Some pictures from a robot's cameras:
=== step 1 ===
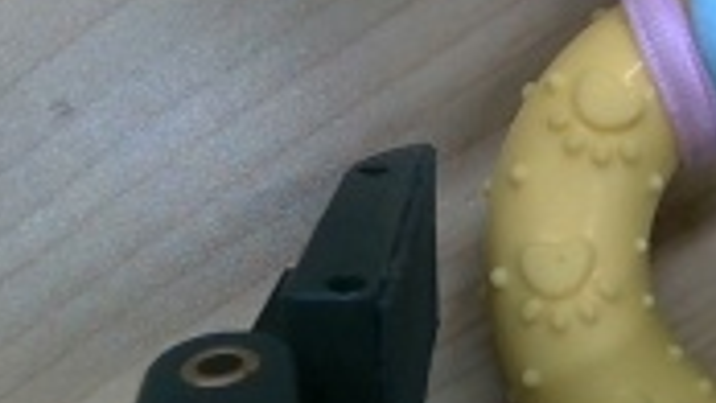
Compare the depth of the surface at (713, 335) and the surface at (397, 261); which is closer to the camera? The surface at (397, 261)
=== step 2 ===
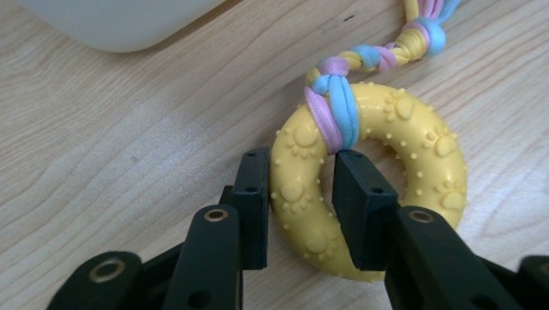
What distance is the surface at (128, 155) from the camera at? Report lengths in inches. 4.9 in
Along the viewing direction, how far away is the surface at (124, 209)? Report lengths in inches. 4.8 in
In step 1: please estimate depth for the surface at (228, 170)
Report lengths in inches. 4.9 in
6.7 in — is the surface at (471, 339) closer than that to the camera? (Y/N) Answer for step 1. Y
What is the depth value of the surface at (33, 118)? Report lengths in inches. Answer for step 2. 5.2 in
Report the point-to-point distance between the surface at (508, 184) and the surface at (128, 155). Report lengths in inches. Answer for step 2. 6.3 in
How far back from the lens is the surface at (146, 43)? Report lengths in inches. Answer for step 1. 5.0 in
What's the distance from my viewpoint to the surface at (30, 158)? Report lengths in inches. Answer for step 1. 5.1 in
